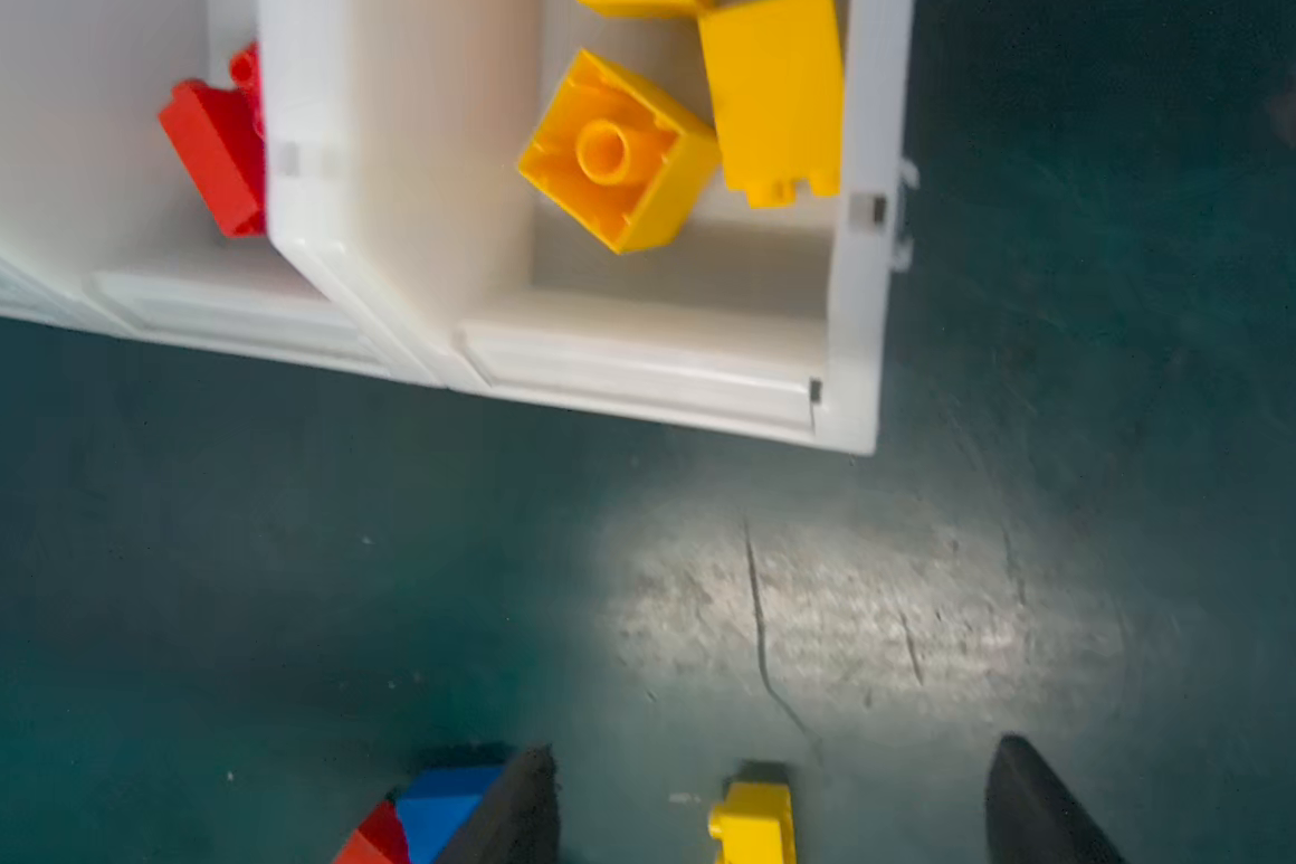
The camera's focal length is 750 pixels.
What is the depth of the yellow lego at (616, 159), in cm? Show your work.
Actual size ≈ 3.5 cm
Endpoints: (580, 221), (659, 89)
Size in pixels = √((659 − 580)² + (221 − 89)²) = 154 px
Distance = focal length × actual size ÷ size in pixels = 750 × 3.5 ÷ 154 = 17.0 cm
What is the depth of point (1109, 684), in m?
0.215
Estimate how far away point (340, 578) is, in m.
0.272
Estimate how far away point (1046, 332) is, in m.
0.203
